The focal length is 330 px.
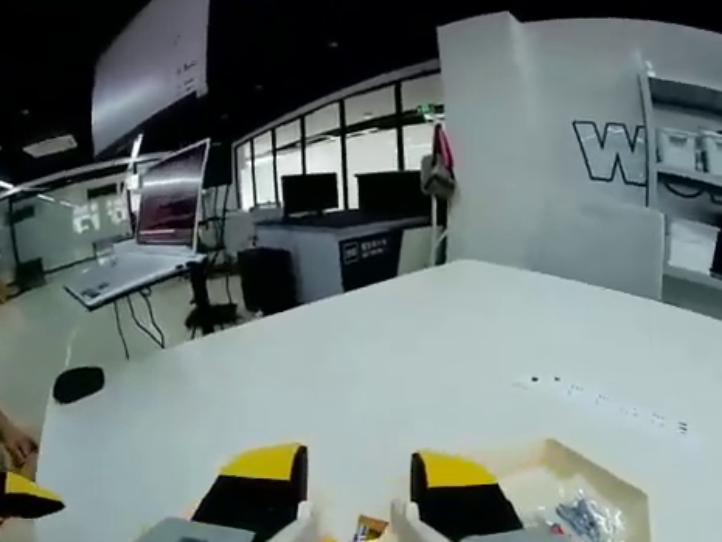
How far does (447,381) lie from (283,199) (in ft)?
8.555

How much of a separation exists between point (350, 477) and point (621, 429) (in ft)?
1.021

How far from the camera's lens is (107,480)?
20.4cm

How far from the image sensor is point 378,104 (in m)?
3.777

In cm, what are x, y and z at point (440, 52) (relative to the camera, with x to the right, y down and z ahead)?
(70.2, -196.8, 238.6)

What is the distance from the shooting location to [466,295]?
731 millimetres

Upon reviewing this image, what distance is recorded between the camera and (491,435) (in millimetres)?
288

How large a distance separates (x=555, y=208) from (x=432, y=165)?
1.029 metres

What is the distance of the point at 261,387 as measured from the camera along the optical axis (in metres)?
0.397

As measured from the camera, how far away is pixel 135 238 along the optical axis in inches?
29.65

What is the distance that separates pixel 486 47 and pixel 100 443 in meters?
3.080

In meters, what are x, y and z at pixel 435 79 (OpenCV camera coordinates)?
(0.827, -2.149, 3.150)

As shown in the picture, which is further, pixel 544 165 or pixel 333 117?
pixel 333 117

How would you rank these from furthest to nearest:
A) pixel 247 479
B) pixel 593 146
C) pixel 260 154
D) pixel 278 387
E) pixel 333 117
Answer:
pixel 260 154 → pixel 333 117 → pixel 593 146 → pixel 278 387 → pixel 247 479

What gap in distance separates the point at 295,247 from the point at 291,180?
66.0 cm

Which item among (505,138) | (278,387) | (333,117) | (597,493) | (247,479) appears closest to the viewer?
(247,479)

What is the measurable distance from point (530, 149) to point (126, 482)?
2.755 meters

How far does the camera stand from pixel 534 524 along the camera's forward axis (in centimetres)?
16.3

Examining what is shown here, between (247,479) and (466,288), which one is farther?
(466,288)

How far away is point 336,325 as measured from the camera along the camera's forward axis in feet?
1.934

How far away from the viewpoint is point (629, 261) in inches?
70.84

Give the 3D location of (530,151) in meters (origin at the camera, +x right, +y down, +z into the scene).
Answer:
(1.301, -0.952, 2.182)

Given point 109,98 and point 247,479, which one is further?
point 109,98
